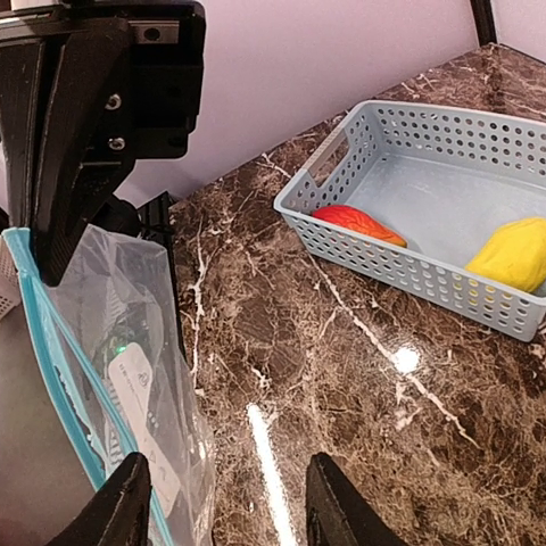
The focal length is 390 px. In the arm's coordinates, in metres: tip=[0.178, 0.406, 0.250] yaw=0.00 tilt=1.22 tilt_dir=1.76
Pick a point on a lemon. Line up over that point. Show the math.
Lemon: pixel (522, 253)
Going straight down, the gripper lands at: (368, 519)
Error right in the image ~ 0.180 m
Error up in the image ~ 0.159 m
Image right, in the arm's axes = (cos(yaw), sin(yaw)) = (cos(0.00), sin(0.00)) = (1.000, 0.000)
Image up, in the arm's axes = (-sin(yaw), cos(yaw)) = (0.000, 1.000)
Move = error right * image right + error up * image up = 0.180 * (1.000, 0.000) + 0.159 * (0.000, 1.000) = (0.180, 0.159) m
Target = tip + move = (0.178, 0.406) + (0.180, 0.159) = (0.358, 0.565) m
Length of the move = sqrt(0.180**2 + 0.159**2) = 0.240 m
Lined up to begin with (within 0.02 m)? 0.240 >= 0.02, so no
